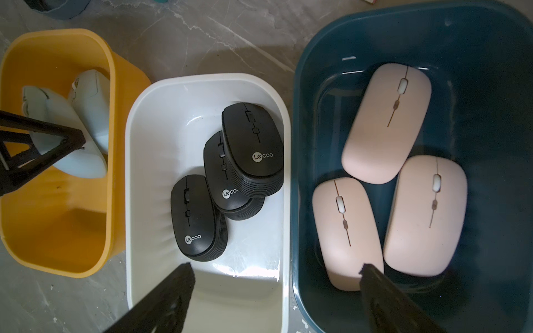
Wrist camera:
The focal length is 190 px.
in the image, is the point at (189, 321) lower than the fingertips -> Yes.
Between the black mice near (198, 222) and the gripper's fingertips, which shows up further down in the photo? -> The gripper's fingertips are further down in the photo.
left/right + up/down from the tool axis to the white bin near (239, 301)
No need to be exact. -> 4 cm to the left and 16 cm down, roughly.
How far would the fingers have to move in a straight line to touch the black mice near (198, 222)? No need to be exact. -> I'd put it at 14 cm.
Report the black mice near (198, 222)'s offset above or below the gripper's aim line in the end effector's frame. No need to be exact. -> The up/down move of the end effector in its own frame that lines it up with the black mice near (198, 222) is 6 cm down.
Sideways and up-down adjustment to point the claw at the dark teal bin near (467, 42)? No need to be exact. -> It needs 16 cm to the right and 10 cm up.
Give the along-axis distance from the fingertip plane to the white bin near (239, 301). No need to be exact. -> 8 cm forward.
